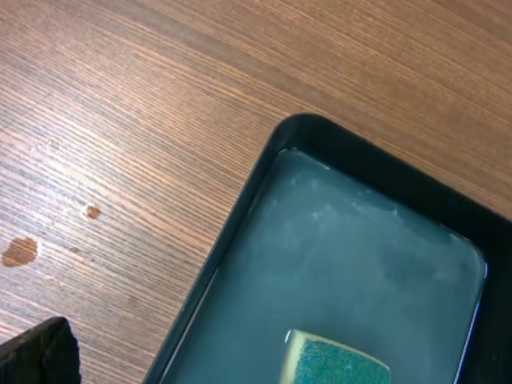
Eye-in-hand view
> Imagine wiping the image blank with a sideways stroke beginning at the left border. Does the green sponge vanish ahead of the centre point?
no
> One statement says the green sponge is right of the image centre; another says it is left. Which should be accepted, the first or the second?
the first
